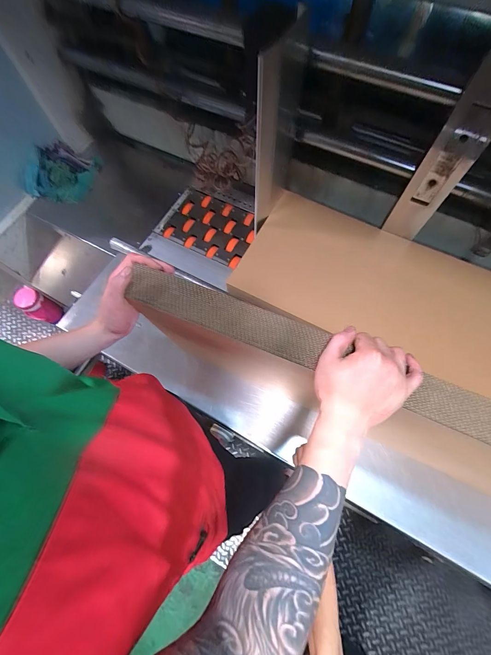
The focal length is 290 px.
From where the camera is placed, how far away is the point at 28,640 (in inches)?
5.45

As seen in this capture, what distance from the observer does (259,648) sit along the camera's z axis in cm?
23.6

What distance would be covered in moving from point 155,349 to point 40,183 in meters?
0.942

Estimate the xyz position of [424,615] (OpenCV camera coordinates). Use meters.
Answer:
(0.731, 1.174, 1.193)

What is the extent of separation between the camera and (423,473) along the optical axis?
0.686 meters

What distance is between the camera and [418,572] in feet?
4.019

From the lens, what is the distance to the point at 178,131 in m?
1.105

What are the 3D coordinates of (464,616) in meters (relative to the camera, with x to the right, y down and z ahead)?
(0.873, 1.155, 1.169)

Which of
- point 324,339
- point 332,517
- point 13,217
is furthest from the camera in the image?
point 13,217

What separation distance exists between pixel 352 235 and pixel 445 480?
737 mm

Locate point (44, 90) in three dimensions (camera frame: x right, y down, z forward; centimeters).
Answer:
(-76.2, -89.8, 110.9)

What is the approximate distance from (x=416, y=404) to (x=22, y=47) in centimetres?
157.7

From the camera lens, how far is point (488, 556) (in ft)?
2.053

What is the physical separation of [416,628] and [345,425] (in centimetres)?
150.9

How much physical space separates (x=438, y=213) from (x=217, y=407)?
2.755 feet

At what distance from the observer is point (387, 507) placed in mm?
671

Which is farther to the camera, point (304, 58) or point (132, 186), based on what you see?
point (132, 186)

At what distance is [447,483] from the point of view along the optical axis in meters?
0.677

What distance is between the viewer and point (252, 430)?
745mm

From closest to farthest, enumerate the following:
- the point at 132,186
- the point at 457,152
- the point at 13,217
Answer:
1. the point at 457,152
2. the point at 13,217
3. the point at 132,186

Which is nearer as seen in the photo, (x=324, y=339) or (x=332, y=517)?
(x=332, y=517)

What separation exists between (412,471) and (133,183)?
158.2 centimetres
